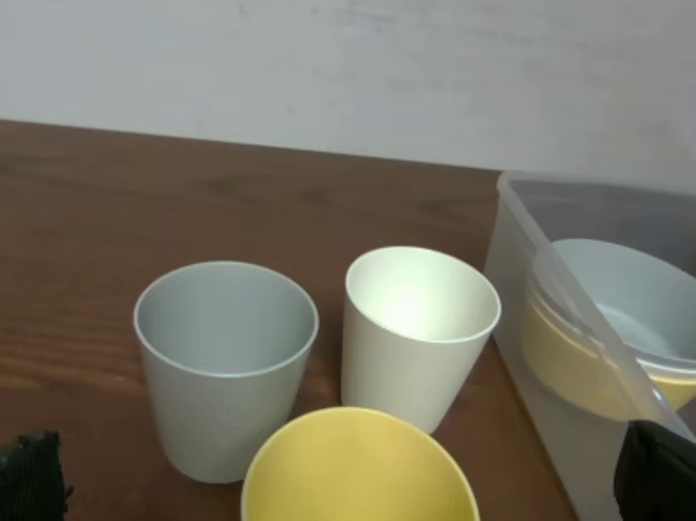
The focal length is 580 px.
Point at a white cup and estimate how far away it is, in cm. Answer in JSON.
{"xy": [422, 300], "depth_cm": 32.1}
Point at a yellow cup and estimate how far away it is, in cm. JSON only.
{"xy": [357, 500], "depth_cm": 22.6}
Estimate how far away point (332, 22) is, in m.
0.535
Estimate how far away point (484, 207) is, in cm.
55.4
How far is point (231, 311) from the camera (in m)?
0.288
